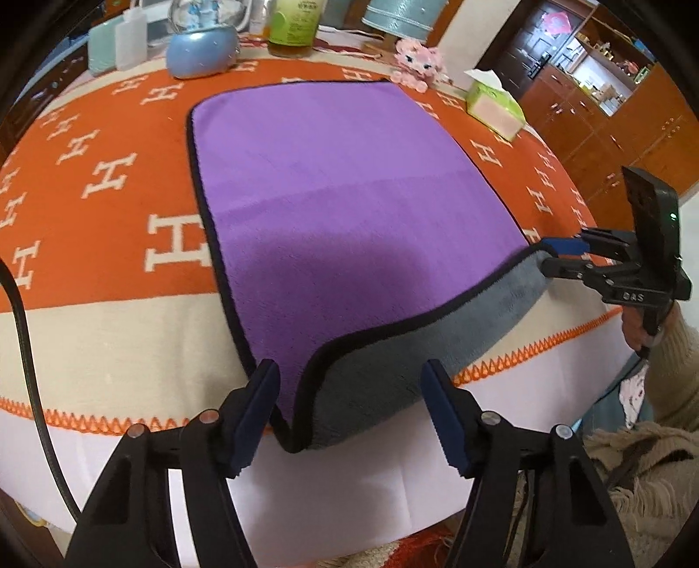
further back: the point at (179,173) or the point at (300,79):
point at (300,79)
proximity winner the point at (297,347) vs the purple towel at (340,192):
point at (297,347)
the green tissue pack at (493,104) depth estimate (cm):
31.7
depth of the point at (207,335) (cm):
13.2
